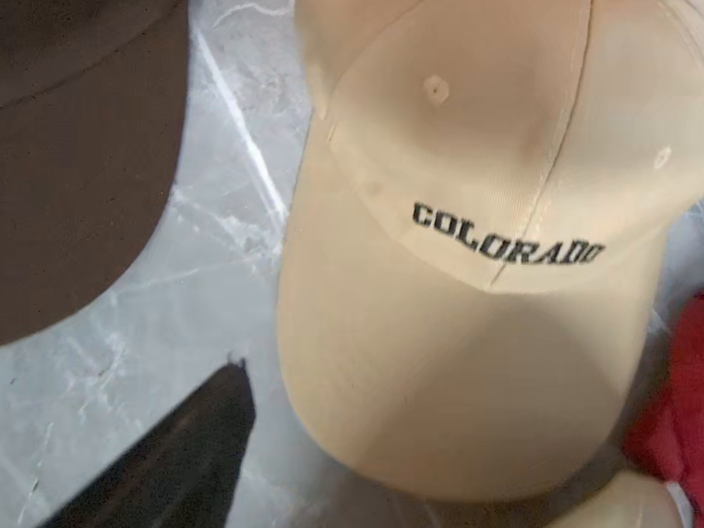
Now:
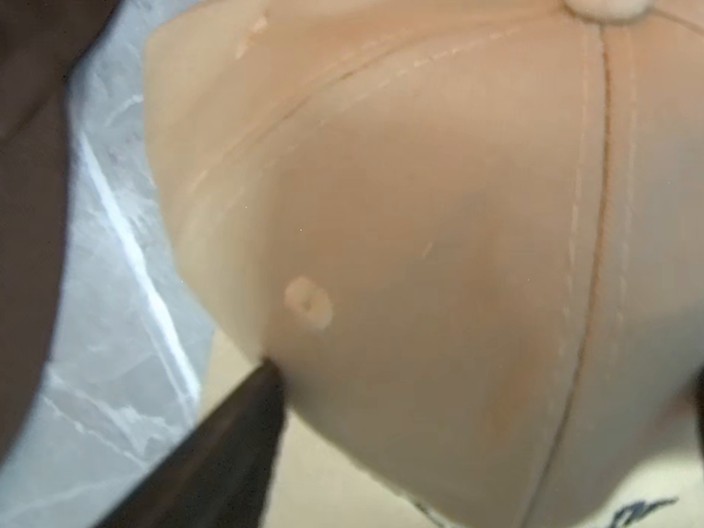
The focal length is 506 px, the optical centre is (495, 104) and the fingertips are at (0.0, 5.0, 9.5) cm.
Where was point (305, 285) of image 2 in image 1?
[436, 79]
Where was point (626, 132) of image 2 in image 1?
[599, 23]
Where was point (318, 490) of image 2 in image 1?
[369, 255]
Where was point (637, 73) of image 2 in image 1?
out of view
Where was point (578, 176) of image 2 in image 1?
[575, 41]
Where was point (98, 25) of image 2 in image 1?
out of view
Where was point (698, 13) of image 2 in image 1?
out of view
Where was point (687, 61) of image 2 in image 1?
out of view
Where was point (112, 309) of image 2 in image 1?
[220, 150]
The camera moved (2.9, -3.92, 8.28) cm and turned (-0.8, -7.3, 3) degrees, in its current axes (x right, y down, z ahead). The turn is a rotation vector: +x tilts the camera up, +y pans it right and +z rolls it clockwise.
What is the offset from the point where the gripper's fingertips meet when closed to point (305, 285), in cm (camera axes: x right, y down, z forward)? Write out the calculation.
In image 1: (436, 79)
Lens distortion: small
With the camera's turn undone = (436, 79) rotated by (0.8, 7.3, -3) degrees = (499, 74)
Parallax in y = 74 − 285 = -211 px
Pixels from centre = 74 − 104 = -30 px
Depth = (focal length × move down − pixels from centre × move ahead) ÷ parallax = (506 × (-3.92) − (-30) × 8.28) ÷ (-211) = (-1983.52 − (-248.4)) ÷ (-211) = -1735.12 ÷ (-211) = 8.2 cm
Right of the camera ≈ -3.1 cm
Down from the camera ≈ 2.7 cm
Offset = (right, down, depth) − fingertips = (-3.1, 2.7, 8.2) − (0.0, 5.0, 9.5) = (-3.1, -2.3, -1.3) cm
Between the fingers? no
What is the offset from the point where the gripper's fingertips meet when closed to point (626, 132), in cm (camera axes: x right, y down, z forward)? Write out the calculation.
In image 1: (599, 23)
Lens distortion: small, but non-square pixels can throw off triangulation
Estimated depth ≈ 8.3 cm
Right of the camera = (x − centre x) × depth ÷ focal length = (626 − 495) × 8.3 ÷ 506 = 2.1 cm
Down from the camera = (y − centre y) × depth ÷ focal length = (132 − 104) × 8.3 ÷ 506 = 0.5 cm
Offset = (right, down, depth) − fingertips = (2.1, 0.5, 8.3) − (0.0, 5.0, 9.5) = (2.1, -4.5, -1.2) cm
Between the fingers? no
